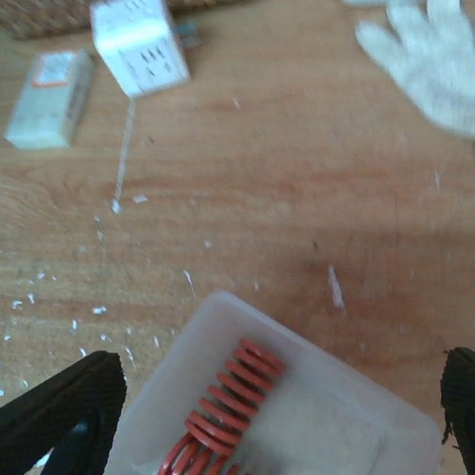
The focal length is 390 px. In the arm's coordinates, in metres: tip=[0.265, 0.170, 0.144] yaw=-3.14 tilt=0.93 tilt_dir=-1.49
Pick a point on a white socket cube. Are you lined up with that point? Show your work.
White socket cube: at (137, 44)
Where the gripper would land if lowered straight down: (313, 400)
Offset right in the image ≈ -0.121 m
Offset up in the image ≈ 0.243 m
Image right, in the arm's axes = (cos(yaw), sin(yaw)) = (cos(-3.14), sin(-3.14)) = (-1.000, -0.002)
Image up, in the arm's axes = (-sin(yaw), cos(yaw)) = (0.002, -1.000)
Move = offset right × image right + offset up × image up = -0.121 × (-1.000, -0.002) + 0.243 × (0.002, -1.000) = (0.121, -0.243) m
Goal = tip + move = (0.265, 0.170) + (0.121, -0.243) = (0.386, -0.073) m
Length of the move = √(0.121² + (-0.243)²) = 0.271 m
Lined up (within 0.02 m)? 0.271 ≥ 0.02, so no
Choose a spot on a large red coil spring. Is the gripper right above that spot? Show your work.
Large red coil spring: at (205, 449)
Where the gripper would land if lowered straight down: (313, 400)
Offset right in the image ≈ -0.051 m
Offset up in the image ≈ -0.024 m
Image right, in the arm's axes = (cos(yaw), sin(yaw)) = (cos(-3.14), sin(-3.14)) = (-1.000, -0.002)
Image up, in the arm's axes = (-sin(yaw), cos(yaw)) = (0.002, -1.000)
Move = offset right × image right + offset up × image up = -0.051 × (-1.000, -0.002) + (-0.024) × (0.002, -1.000) = (0.051, 0.024) m
Goal = tip + move = (0.265, 0.170) + (0.051, 0.024) = (0.316, 0.194) m
Length of the move = √(0.051² + 0.024²) = 0.056 m
Lined up (within 0.02 m)? 0.056 ≥ 0.02, so no
